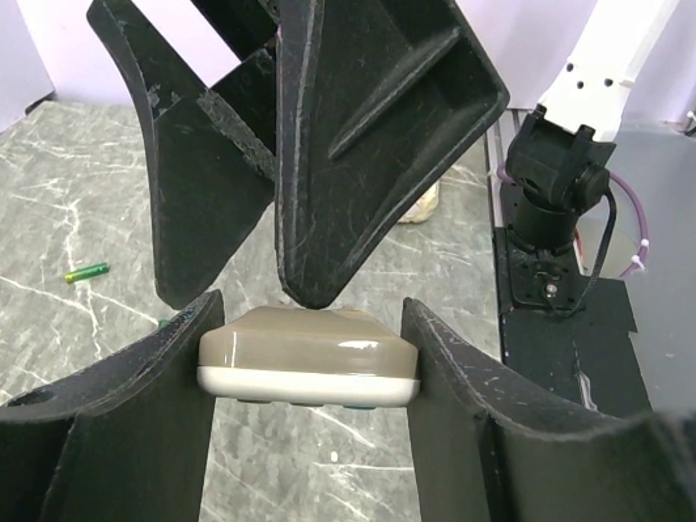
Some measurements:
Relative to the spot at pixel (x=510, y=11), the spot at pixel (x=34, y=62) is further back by 0.134 meters.
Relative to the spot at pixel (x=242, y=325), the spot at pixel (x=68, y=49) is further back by 0.686 meters.
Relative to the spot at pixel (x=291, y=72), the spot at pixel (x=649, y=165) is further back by 0.551 meters.
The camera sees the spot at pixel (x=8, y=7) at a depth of 0.741 meters.
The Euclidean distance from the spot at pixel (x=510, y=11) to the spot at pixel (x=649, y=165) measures 0.273 meters.
